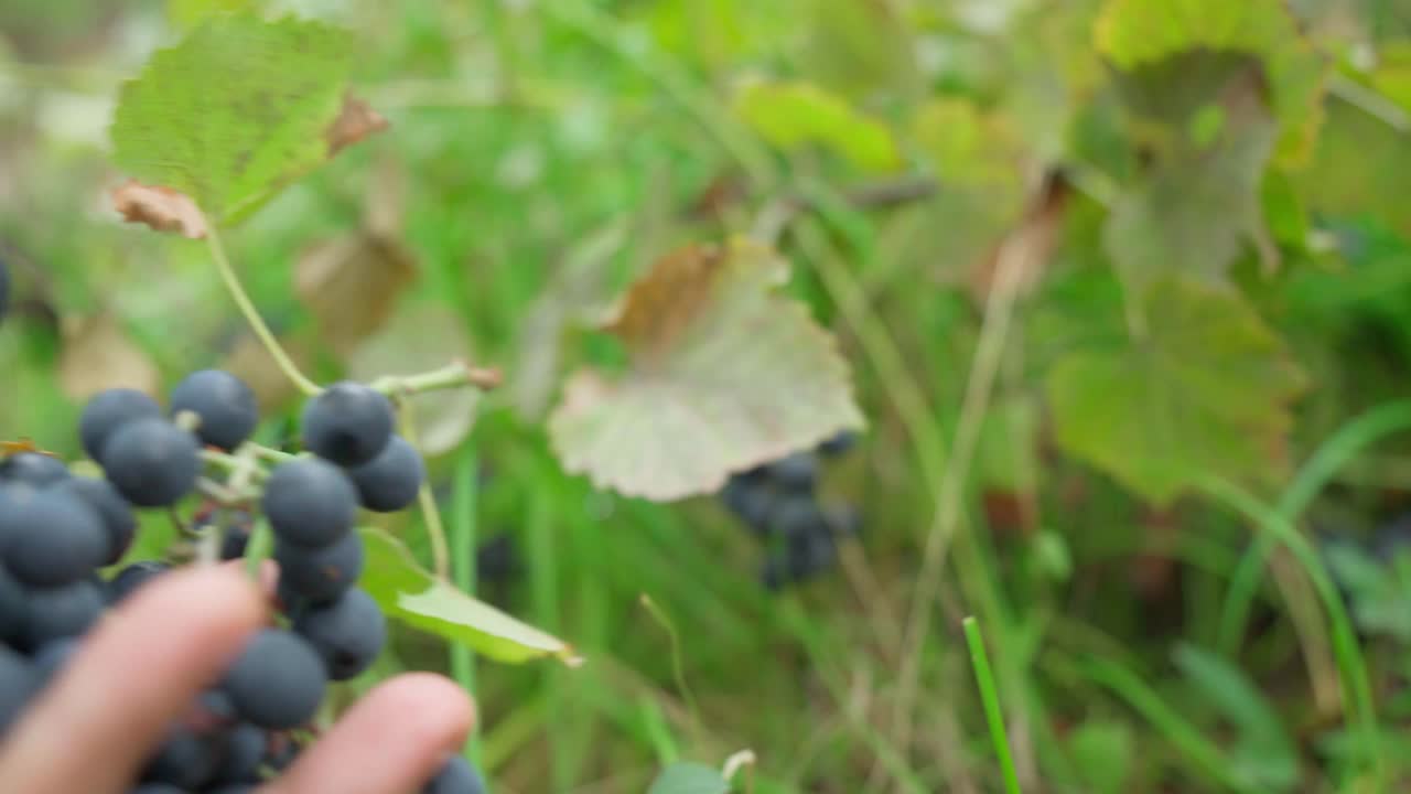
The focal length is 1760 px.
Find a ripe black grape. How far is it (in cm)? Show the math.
Location: (277, 679)
Endpoints: (247, 721), (303, 640)
Size in the image = sqrt((303 - 247)^2 + (721 - 640)^2) = 98 px
True size: about 1.6 cm
Distance from the camera = focal length * true size / size in the image = 1760 * 1.6 / 98 = 28.7 cm
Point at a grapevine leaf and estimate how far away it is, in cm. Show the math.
Location: (704, 377)
Endpoints: (560, 460), (809, 318)
Size in the image = sqrt((809 - 560)^2 + (460 - 318)^2) = 287 px
True size: about 7.1 cm
Distance from the camera = focal length * true size / size in the image = 1760 * 7.1 / 287 = 43.5 cm
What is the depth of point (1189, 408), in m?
0.489
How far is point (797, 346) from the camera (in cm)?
43.7
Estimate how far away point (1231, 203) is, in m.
0.471
